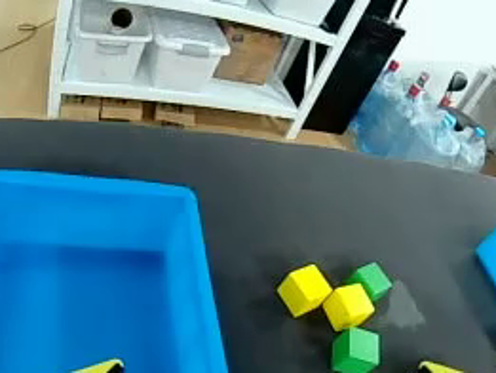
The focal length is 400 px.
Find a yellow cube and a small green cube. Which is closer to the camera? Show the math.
Yellow cube: pixel (303, 290), depth ≈ 33.3 cm
Small green cube: pixel (371, 274), depth ≈ 37.7 cm
Compare the depths: 33.3 < 37.7
Answer: yellow cube
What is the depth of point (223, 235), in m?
0.369
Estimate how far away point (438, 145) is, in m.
1.689
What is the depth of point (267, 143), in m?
0.502
